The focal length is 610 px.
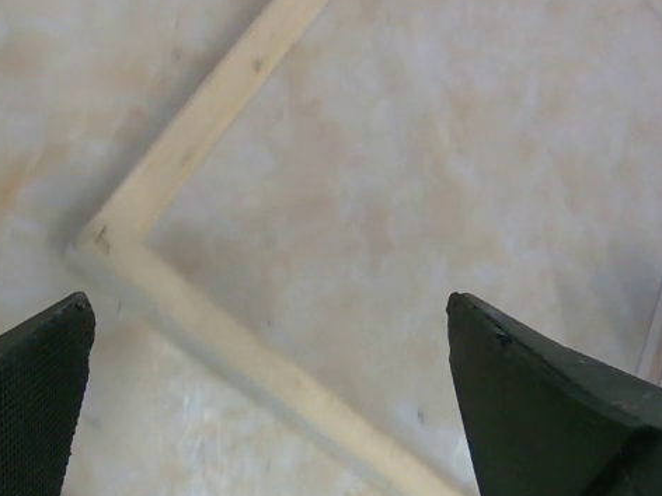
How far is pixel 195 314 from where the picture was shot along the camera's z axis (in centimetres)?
24.7

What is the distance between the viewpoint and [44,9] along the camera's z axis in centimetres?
23.1

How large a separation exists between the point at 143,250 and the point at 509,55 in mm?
263

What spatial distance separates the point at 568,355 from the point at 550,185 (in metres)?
0.295

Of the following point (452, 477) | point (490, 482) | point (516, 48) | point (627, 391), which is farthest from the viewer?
point (516, 48)

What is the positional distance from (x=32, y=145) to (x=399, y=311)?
18.4 cm

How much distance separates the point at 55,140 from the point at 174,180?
0.050m

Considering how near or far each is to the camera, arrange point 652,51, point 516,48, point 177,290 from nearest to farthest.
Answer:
point 177,290
point 516,48
point 652,51

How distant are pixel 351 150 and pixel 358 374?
0.358 feet

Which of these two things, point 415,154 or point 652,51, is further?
point 652,51

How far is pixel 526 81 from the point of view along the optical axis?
1.266ft

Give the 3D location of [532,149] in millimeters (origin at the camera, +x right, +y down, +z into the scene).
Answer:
(121, -60, 379)

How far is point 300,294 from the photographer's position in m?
0.276

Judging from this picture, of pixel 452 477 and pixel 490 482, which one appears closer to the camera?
pixel 490 482

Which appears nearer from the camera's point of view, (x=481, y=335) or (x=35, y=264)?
(x=481, y=335)

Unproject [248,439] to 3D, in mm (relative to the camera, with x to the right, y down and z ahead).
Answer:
(-35, 80, 252)

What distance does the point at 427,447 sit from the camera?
0.990ft

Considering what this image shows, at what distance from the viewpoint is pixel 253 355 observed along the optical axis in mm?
258

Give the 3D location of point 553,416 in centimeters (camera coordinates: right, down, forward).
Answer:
(3.4, 2.6, 9.9)

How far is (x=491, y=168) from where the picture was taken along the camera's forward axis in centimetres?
35.7

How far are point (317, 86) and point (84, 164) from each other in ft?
0.401

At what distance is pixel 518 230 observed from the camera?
1.184 ft

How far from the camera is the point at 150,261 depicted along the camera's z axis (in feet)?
0.787
